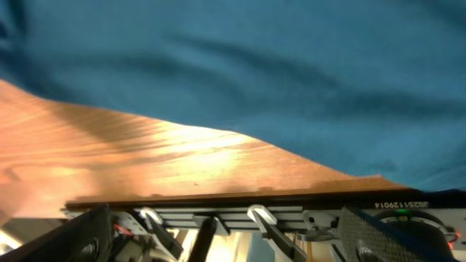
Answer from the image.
Query: Could you estimate how far the blue cloth at (x=329, y=76) is from the camera? A rough figure will do.
Result: 0.20m, roughly.
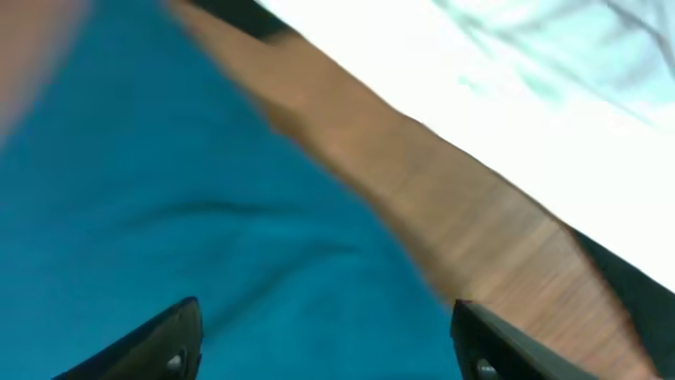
Query: Could you estimate how far the blue cloth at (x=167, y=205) is from the camera? A rough figure will do.
Result: 0.26m, roughly.
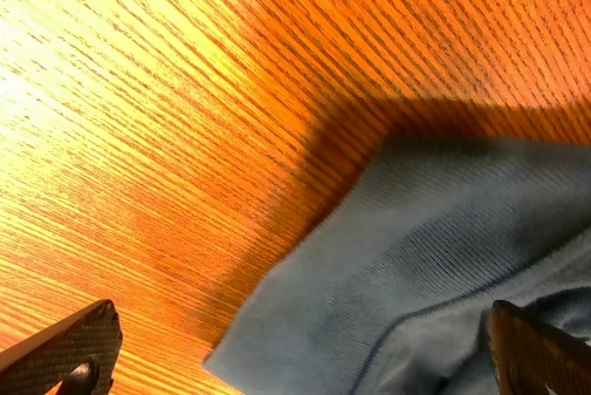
Query: Could you estimate how far the cloth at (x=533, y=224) is from the camera? A rough figure will do.
Result: 0.13m, roughly.
